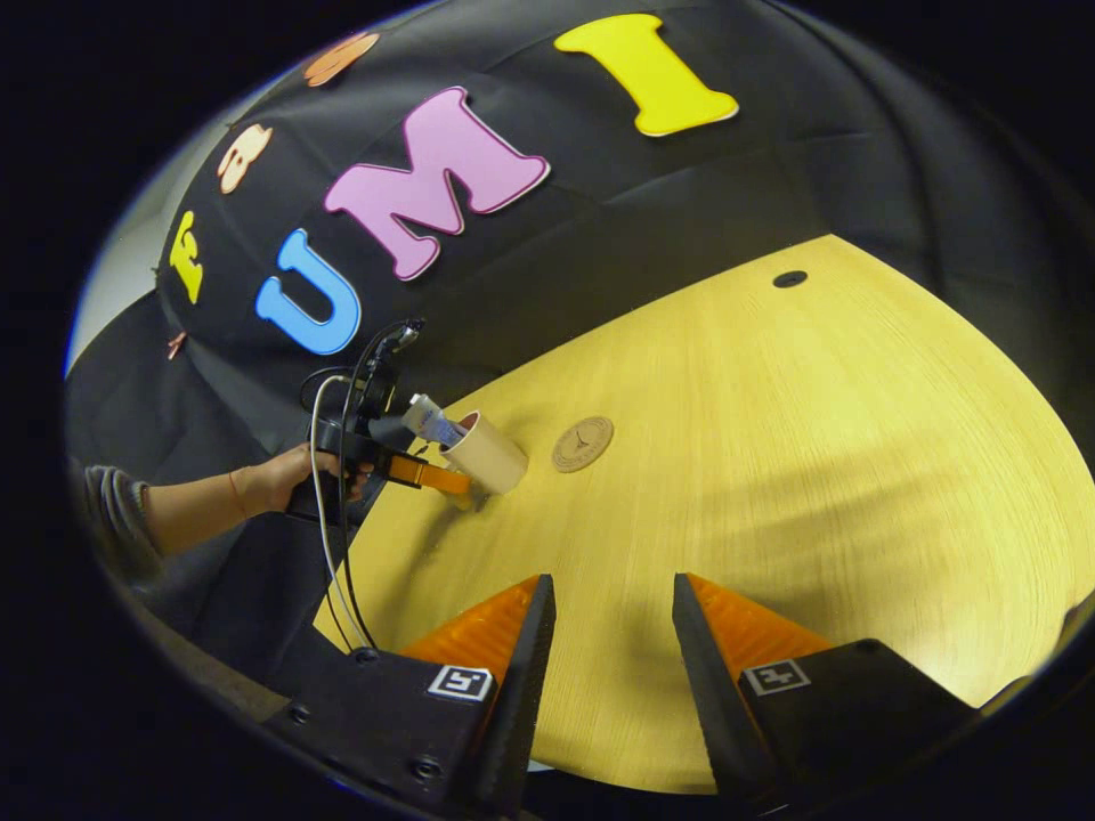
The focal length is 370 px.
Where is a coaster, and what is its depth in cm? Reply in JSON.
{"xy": [583, 442], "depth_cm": 42.9}
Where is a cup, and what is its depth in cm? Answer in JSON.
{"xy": [488, 456], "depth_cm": 43.8}
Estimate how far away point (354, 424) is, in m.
0.33
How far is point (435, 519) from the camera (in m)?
0.53
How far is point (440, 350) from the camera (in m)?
0.76
